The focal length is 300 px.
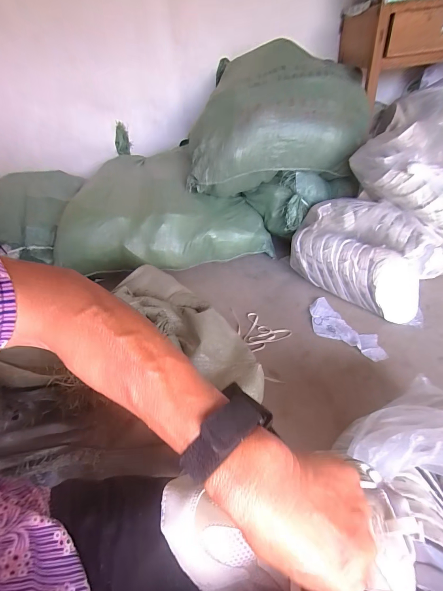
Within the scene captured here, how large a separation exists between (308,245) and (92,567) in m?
1.04

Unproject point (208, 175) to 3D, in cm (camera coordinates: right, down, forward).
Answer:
(-5.0, -47.2, 124.7)

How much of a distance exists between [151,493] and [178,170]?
4.786 feet

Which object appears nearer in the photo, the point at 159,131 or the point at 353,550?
the point at 353,550

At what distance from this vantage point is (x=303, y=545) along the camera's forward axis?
0.533 ft

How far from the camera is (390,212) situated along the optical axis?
938 millimetres

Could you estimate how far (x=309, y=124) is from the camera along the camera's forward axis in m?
1.13

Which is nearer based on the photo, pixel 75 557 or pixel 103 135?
pixel 75 557

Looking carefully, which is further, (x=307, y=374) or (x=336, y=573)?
(x=307, y=374)

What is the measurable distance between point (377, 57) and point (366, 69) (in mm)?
87

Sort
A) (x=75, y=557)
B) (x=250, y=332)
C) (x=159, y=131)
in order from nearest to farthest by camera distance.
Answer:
(x=75, y=557)
(x=250, y=332)
(x=159, y=131)

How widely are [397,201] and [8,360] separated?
44.50 inches

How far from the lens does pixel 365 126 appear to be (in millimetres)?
1098

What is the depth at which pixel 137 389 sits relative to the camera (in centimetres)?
19.1

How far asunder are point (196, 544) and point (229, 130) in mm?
1262

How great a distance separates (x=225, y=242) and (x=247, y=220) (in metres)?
0.16

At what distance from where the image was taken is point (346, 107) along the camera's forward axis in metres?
1.12

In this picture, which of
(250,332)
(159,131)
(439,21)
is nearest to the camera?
(250,332)

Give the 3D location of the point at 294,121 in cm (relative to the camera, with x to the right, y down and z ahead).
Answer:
(26.5, -62.5, 114.3)

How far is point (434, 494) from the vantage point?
0.46 metres

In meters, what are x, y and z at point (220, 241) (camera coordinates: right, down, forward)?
(-0.004, -0.215, 1.246)

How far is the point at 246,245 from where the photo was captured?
127.1cm

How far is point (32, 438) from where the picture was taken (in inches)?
24.77
